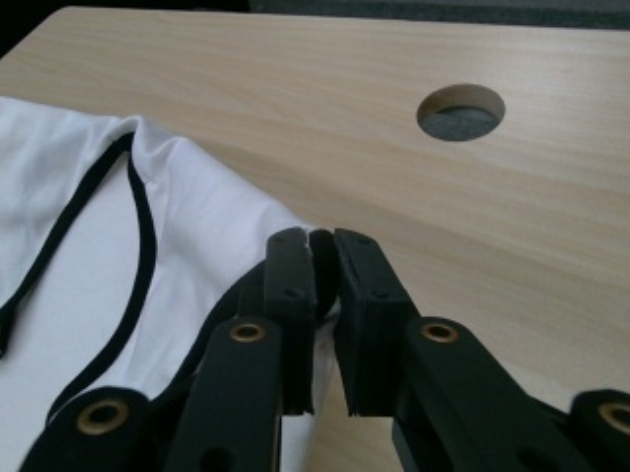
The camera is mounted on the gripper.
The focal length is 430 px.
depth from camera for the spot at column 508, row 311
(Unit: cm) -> 20.2 cm from the camera.
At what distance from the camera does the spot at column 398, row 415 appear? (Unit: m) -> It's about 0.078 m away.
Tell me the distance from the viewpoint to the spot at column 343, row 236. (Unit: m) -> The camera is 0.104 m from the spot at column 343, row 236.
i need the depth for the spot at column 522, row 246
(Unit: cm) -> 21.7 cm, roughly.
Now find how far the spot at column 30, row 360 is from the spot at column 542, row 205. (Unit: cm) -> I'd say 28.9 cm.
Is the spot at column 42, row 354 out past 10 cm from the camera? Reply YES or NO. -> YES
